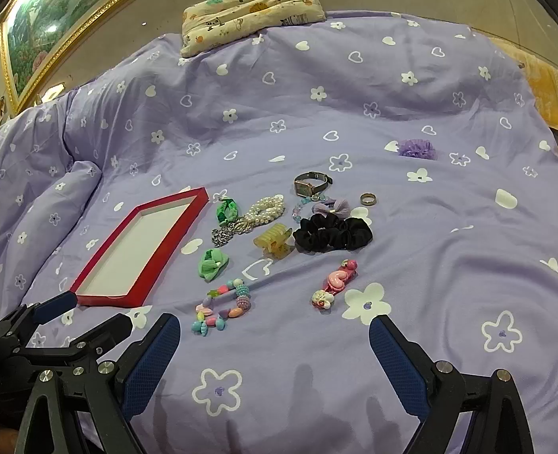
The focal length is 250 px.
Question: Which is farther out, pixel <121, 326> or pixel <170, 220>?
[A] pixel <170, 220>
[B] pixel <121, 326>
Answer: [A]

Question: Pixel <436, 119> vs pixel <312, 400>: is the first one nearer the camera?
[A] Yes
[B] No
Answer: [B]

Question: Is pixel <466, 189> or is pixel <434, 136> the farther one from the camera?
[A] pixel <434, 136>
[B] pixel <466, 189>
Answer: [A]

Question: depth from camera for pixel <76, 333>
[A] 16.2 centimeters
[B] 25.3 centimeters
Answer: [B]

